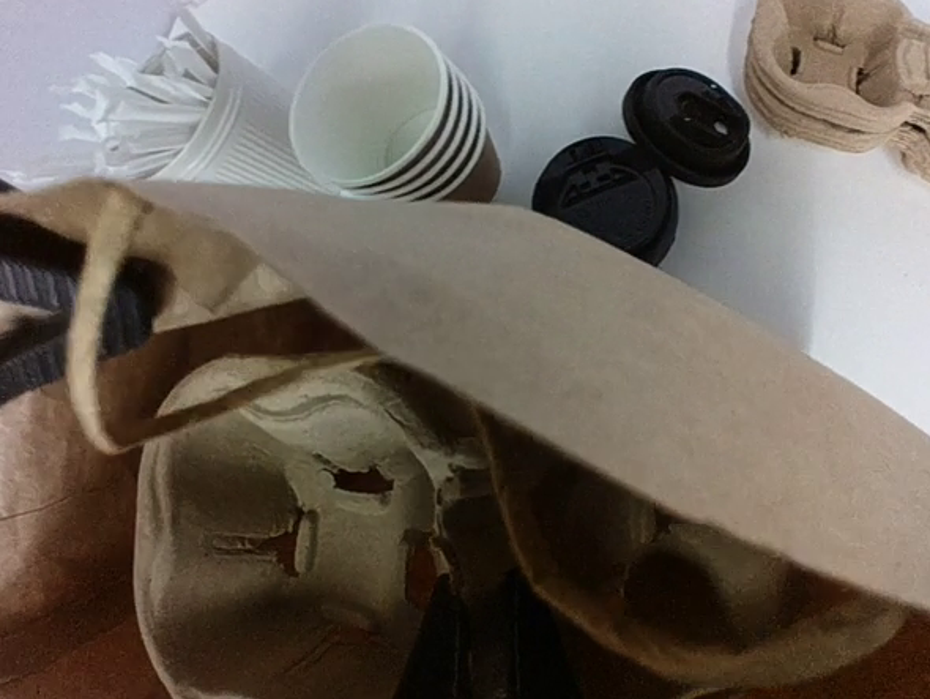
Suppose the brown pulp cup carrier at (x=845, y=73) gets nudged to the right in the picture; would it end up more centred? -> no
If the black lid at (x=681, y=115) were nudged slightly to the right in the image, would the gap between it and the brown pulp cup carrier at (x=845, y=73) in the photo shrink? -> yes
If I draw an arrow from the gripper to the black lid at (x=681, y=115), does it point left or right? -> right
